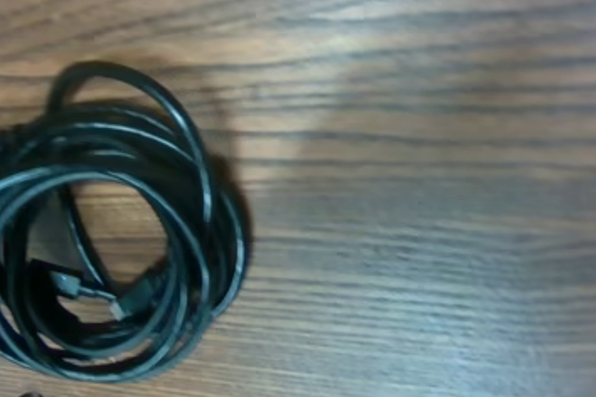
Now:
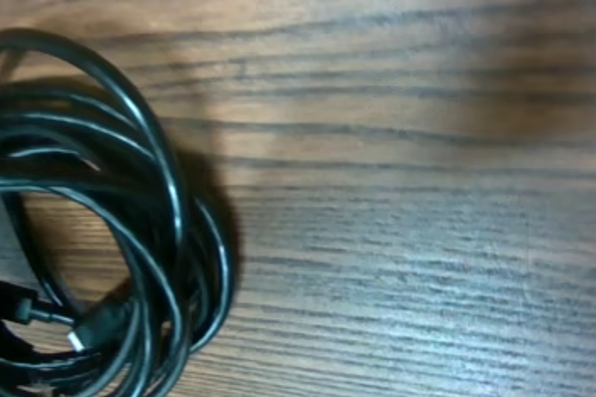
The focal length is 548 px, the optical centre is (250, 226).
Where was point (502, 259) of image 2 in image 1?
[449, 231]
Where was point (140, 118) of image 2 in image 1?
[184, 126]
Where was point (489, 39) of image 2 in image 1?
[432, 69]
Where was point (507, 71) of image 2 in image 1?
[445, 91]
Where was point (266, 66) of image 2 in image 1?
[274, 89]
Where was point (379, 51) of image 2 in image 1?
[355, 78]
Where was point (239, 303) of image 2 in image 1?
[250, 277]
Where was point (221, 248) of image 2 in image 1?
[237, 230]
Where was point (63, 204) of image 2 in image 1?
[109, 200]
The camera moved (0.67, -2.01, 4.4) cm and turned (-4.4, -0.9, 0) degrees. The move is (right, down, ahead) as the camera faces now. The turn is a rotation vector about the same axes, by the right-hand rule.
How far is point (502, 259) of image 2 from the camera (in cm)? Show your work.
Same point in image 1: (449, 231)
Lens distortion: small
Without the rotation = (449, 231) rotated by (4.4, 0.9, 0) degrees = (459, 189)
Shift in y = 189 − 259 = -70 px
Pixels from centre = 189 − 226 = -37 px
Depth = (focal length × move down − pixels from centre × move ahead) ÷ shift = (548 × (-2.01) − (-37) × 4.4) ÷ (-70) = (-1101.48 − (-162.8)) ÷ (-70) = -938.68 ÷ (-70) = 13.4 cm
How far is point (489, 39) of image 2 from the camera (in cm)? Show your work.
Same point in image 1: (432, 69)
Lens distortion: small
Without the rotation = (432, 69) rotated by (4.4, 0.9, 0) degrees = (446, 21)
Shift in x = 446 − 489 = -43 px
Pixels from centre = 446 − 250 = 196 px
Depth = (focal length × move right − pixels from centre × move ahead) ÷ shift = (548 × 0.67 − 196 × 4.4) ÷ (-43) = (367.16 − 862.4) ÷ (-43) = -495.24 ÷ (-43) = 11.5 cm
